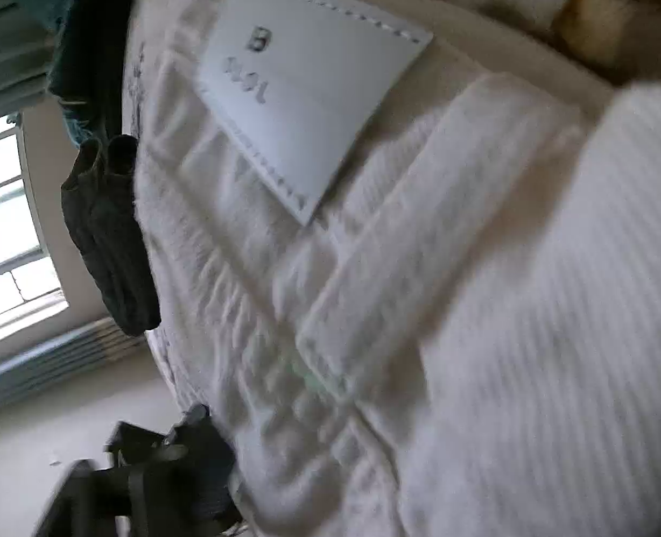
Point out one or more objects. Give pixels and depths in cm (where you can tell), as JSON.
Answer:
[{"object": "dark garment", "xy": [107, 234], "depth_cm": 37.4}, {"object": "waistband", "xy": [409, 268]}]

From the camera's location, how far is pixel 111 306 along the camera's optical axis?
42.6 centimetres

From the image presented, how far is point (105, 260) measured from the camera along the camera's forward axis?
390mm

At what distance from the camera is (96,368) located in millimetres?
1958

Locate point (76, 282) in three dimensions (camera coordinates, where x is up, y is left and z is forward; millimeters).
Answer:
(-49, 1642, 1686)

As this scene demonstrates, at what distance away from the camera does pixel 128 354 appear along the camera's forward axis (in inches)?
83.06

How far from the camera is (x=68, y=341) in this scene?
1.744 meters

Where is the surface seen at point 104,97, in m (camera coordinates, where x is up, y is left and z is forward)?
(0.370, 0.482, 0.515)

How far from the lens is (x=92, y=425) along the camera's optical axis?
1.711 meters

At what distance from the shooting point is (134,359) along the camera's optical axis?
2.173 meters

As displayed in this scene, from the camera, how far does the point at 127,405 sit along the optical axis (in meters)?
1.936
